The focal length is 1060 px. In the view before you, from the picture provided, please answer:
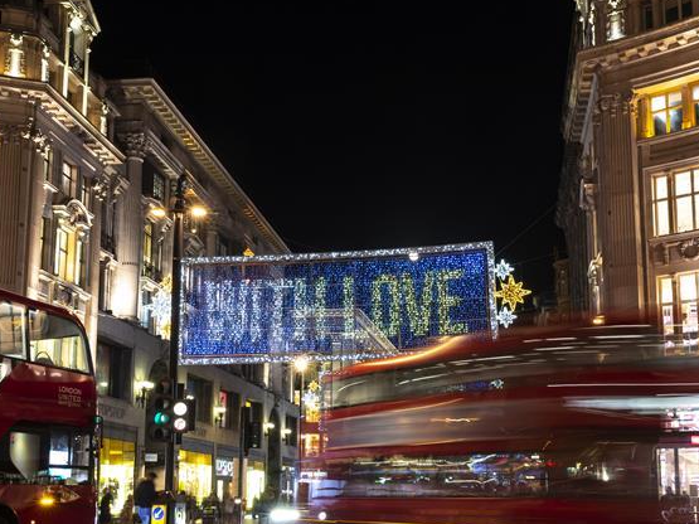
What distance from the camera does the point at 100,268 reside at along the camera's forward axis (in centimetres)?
4189

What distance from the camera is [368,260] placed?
35.1 m

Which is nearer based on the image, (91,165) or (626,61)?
(626,61)

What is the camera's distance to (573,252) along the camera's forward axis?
5402 centimetres

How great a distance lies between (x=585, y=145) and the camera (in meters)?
40.9

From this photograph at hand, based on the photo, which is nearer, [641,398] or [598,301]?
[641,398]

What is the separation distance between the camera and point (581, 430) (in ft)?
52.7

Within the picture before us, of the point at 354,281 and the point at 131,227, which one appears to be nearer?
the point at 354,281

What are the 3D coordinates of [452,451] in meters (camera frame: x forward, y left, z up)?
(18.08, -1.74, -3.21)

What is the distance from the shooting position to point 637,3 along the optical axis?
35335 millimetres

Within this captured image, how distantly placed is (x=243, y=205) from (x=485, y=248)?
1313 inches

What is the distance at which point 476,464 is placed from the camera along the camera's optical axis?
17.6 m

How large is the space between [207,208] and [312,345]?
2293 cm

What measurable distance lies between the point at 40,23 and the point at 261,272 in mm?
11724

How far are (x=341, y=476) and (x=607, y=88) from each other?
19072 mm

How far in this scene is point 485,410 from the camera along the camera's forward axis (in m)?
17.3

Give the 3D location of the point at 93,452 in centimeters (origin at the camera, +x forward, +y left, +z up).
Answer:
(1800, 441, -329)

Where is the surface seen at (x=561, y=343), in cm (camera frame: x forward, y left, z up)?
(1658, -325, -125)

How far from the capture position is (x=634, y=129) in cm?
3475

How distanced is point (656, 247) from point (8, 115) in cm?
2172

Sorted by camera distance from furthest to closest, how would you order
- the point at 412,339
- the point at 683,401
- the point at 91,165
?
the point at 91,165
the point at 412,339
the point at 683,401

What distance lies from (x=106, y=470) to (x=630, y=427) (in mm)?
28600

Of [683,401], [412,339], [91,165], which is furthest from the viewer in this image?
[91,165]
